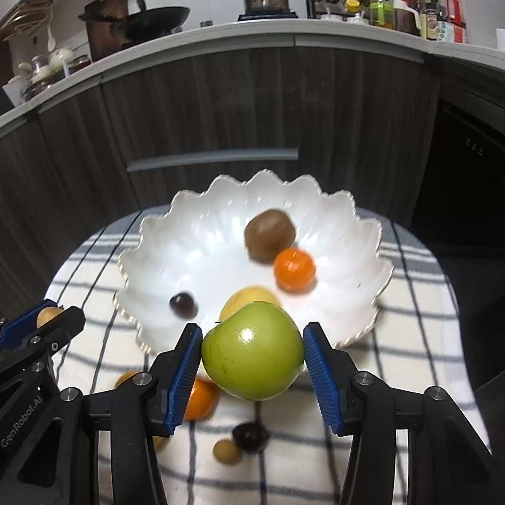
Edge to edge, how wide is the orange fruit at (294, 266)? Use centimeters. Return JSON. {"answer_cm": 4.5}
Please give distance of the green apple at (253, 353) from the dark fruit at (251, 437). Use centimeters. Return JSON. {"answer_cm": 12.6}
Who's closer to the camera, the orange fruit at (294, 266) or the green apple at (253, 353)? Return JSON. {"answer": "green apple"}
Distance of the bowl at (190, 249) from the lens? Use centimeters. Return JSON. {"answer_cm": 34.1}
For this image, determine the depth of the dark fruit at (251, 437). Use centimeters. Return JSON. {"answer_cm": 17.2}
